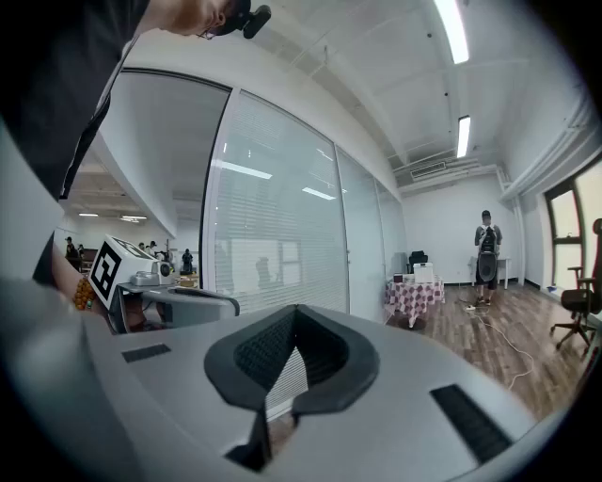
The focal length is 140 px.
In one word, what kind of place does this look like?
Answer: Office
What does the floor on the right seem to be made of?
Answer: Wood or wood-look planks
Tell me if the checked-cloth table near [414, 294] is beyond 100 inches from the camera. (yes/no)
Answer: No.
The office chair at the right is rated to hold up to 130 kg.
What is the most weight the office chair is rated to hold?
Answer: 130 kg
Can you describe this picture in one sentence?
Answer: A fisheye view over a gripper's dark jaws shows a white room with glass partitions, a cloth-covered table, an office chair and a person standing near the far wall, while someone in a cap leans in at the upper left.
